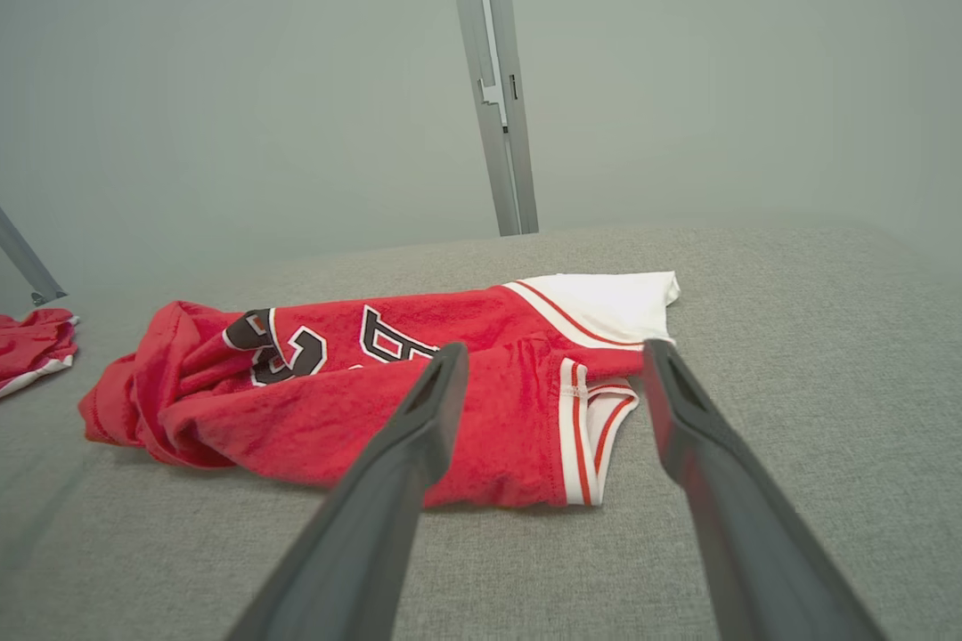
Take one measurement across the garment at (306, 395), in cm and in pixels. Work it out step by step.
Real span ≈ 33.3 cm
Endpoints: (84, 401), (631, 388)
Span in the image = sqrt((631 - 84)^2 + (401 - 388)^2) = 547 px
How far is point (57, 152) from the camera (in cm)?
73.5
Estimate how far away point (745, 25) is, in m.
0.628
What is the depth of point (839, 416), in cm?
24.5
